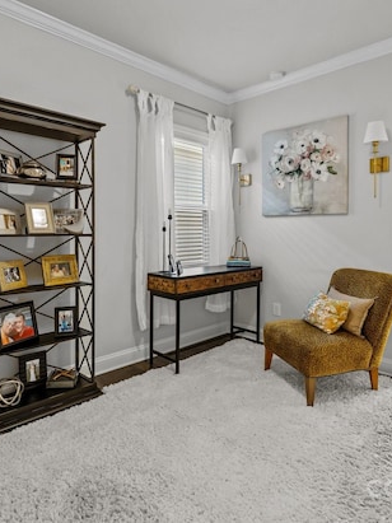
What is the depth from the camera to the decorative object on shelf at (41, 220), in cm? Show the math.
Opposite edges: (39, 202), (39, 234)
Real span across the line of sight ~ 20.1 cm
Apparent span = 234 - 202 = 32 px
Focal length ~ 390 px
Distance = focal length * real span / apparent span = 390 * 20.1 / 32 = 245.0 cm
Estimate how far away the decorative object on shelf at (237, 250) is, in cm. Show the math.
Opposite edges: (238, 236), (238, 266)
Real span across the line of sight ~ 31.6 cm
Apparent span = 266 - 236 = 30 px
Distance = focal length * real span / apparent span = 390 * 31.6 / 30 = 410.8 cm
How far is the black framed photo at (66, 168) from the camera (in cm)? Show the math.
Opposite edges: (66, 153), (66, 179)
Real span across the line of sight ~ 17.9 cm
Apparent span = 179 - 153 = 26 px
Distance = focal length * real span / apparent span = 390 * 17.9 / 26 = 268.5 cm
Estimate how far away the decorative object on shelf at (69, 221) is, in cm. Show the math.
Opposite edges: (54, 221), (84, 221)
Real span across the line of sight ~ 20.5 cm
Apparent span = 84 - 54 = 30 px
Distance = focal length * real span / apparent span = 390 * 20.5 / 30 = 266.5 cm
